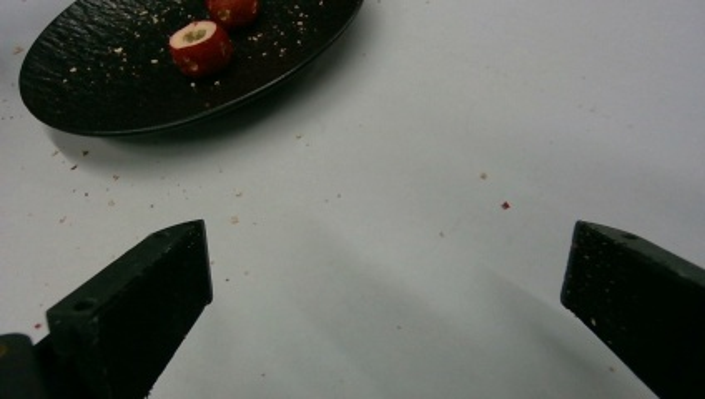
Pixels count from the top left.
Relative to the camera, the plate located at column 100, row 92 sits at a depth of 0.197 m.
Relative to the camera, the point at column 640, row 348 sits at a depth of 0.069 m.
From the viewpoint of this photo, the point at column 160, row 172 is 0.175 m away.
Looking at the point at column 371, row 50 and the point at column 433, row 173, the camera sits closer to the point at column 433, row 173.
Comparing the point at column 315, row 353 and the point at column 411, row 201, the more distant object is the point at column 411, row 201.
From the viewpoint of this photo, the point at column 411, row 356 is 0.112 m away.
